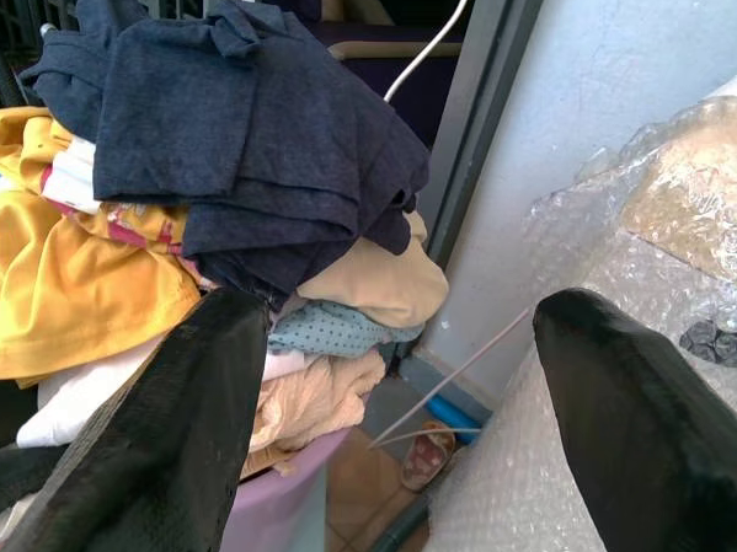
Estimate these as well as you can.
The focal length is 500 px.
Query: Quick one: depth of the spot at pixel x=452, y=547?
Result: About 38.7 centimetres
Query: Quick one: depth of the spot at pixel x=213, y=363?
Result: About 7.1 centimetres
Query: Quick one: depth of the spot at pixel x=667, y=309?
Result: About 22.2 centimetres
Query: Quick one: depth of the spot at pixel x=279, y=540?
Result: About 51.8 centimetres
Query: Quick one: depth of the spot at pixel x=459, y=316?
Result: About 105.3 centimetres
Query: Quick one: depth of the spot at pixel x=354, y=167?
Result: About 29.5 centimetres
